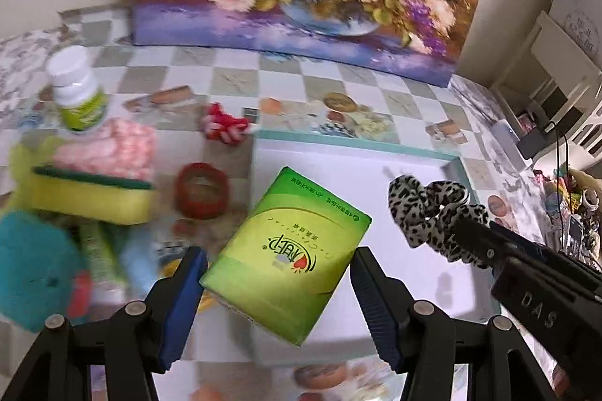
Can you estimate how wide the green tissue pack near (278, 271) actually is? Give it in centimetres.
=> 4.4 cm.
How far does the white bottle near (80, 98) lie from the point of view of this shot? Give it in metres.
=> 0.246 m.
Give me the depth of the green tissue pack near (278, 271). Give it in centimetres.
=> 10.4 cm.
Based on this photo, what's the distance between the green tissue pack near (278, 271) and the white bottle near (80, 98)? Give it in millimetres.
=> 279 mm.
